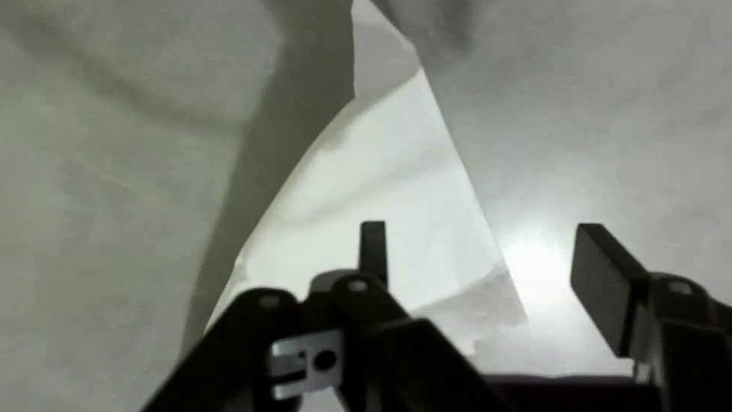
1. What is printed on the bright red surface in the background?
The surface is grey, not red.
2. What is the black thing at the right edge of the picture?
A gripper finger
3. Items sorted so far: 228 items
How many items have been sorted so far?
So far, 228 items have been sorted.
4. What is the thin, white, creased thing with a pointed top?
It looks like a piece of paper or tissue.
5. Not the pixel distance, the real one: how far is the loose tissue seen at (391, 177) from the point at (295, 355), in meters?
0.143 m.
